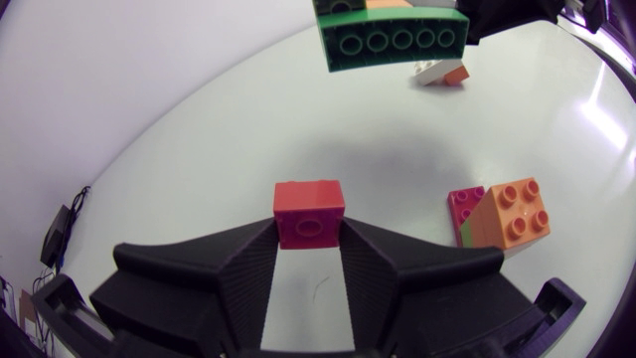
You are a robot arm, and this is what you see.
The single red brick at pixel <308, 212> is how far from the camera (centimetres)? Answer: It's roughly 10.2 cm from the lens.
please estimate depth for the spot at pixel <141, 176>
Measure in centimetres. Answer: The spot at pixel <141, 176> sits about 34.1 cm away.
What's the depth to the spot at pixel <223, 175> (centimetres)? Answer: That's 25.8 cm.
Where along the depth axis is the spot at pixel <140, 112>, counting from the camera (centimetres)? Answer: That's 47.7 cm.
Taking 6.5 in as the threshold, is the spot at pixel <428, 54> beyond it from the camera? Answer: no
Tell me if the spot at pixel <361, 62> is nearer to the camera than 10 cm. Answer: no
